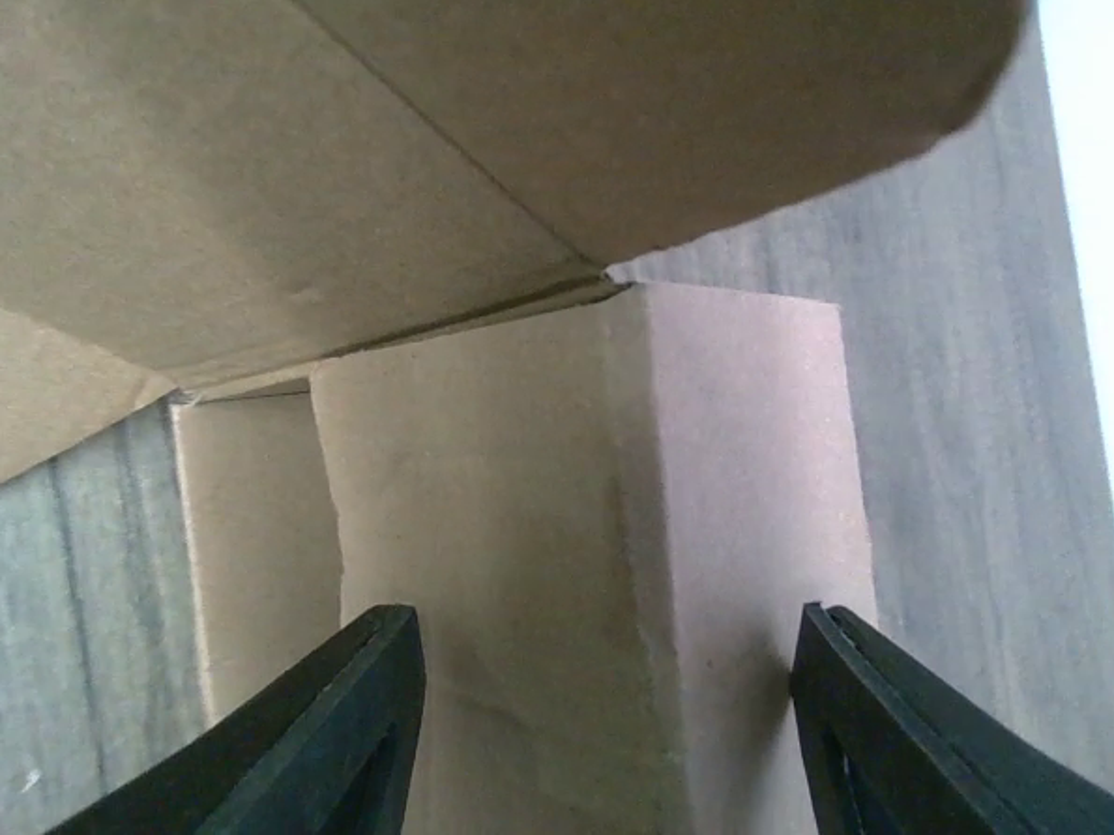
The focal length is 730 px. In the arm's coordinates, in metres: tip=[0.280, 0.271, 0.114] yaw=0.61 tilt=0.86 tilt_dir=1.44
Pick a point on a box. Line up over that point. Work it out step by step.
Box: at (600, 556)
Spot straight below the gripper: (607, 649)
Gap right in the picture ≈ -0.012 m
Gap up in the picture ≈ 0.013 m
Picture right, in the arm's axes = (cos(yaw), sin(yaw)) = (cos(0.61), sin(0.61)) = (0.820, 0.573)
Picture up, in the arm's axes = (-sin(yaw), cos(yaw)) = (-0.573, 0.820)
Move = gap right × picture right + gap up × picture up = -0.012 × (0.820, 0.573) + 0.013 × (-0.573, 0.820) = (-0.017, 0.004) m
New position = tip + move = (0.280, 0.271) + (-0.017, 0.004) = (0.263, 0.275) m
Distance to move = √((-0.017)² + 0.004²) = 0.017 m
Lined up already (within 0.02 m)? 0.017 < 0.02, so yes
